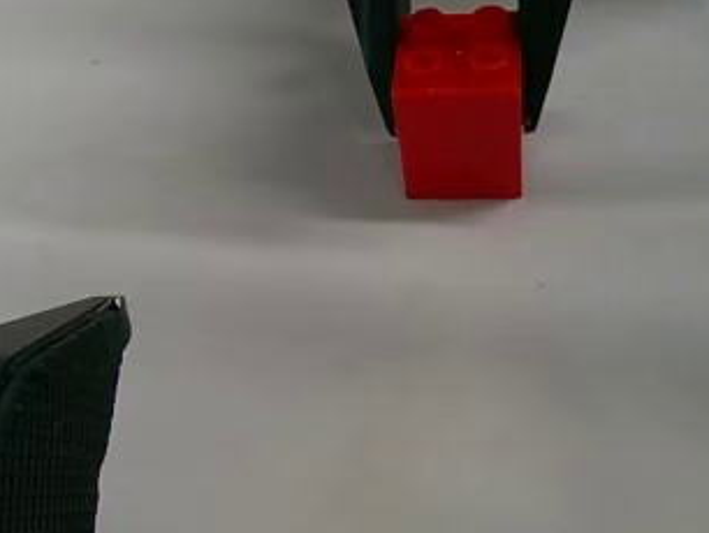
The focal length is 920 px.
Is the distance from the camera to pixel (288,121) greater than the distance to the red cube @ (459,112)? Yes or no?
yes
